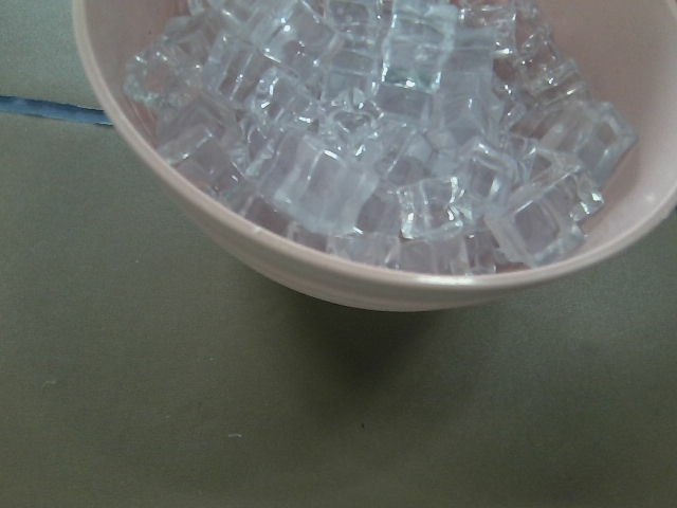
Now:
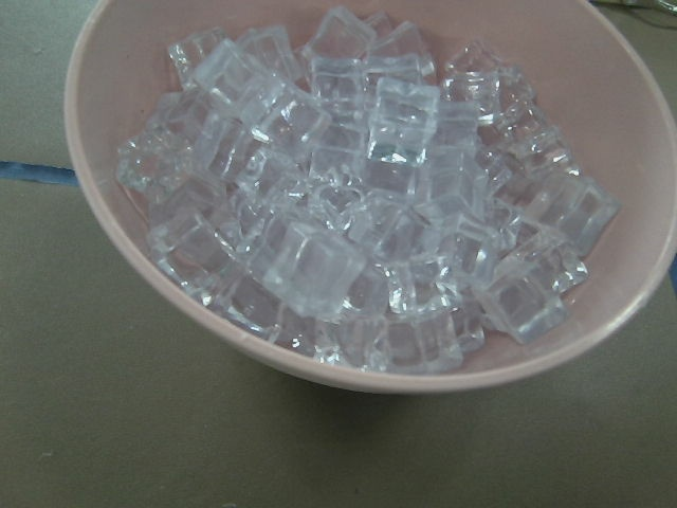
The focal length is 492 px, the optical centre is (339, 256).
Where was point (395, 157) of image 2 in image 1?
[408, 82]
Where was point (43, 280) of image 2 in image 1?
[47, 214]
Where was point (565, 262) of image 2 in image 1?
[580, 193]
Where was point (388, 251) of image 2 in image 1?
[401, 176]
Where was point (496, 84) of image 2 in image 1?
[512, 16]
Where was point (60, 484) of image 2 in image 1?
[65, 411]
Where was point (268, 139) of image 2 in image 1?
[278, 64]
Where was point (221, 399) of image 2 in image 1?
[228, 333]
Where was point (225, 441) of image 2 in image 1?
[232, 374]
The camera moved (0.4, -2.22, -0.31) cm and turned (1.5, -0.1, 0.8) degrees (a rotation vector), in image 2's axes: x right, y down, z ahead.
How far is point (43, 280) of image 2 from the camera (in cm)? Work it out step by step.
Same point in image 1: (47, 214)
Lens distortion: small
With the camera's turn undone = (47, 214) rotated by (-1.5, 0.1, -0.8) degrees = (48, 231)
Shift in y = 231 - 280 = -49 px
Pixels from centre = 231 - 256 = -25 px
Depth = (focal length · move down - pixels from centre · move ahead) / shift = (492 · (-2.22) - (-25) · (-0.31)) / (-49) = (-1092.24 - 7.75) / (-49) = -1099.99 / (-49) = 22.4 cm
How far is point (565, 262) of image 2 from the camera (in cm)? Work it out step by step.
Same point in image 1: (580, 193)
Lens distortion: small
With the camera's turn undone = (580, 193) rotated by (-1.5, 0.1, -0.8) degrees = (580, 203)
Shift in y = 203 - 262 = -59 px
Pixels from centre = 203 - 256 = -53 px
Depth = (focal length · move down - pixels from centre · move ahead) / shift = (492 · (-2.22) - (-53) · (-0.31)) / (-59) = (-1092.24 - 16.43) / (-59) = -1108.67 / (-59) = 18.8 cm
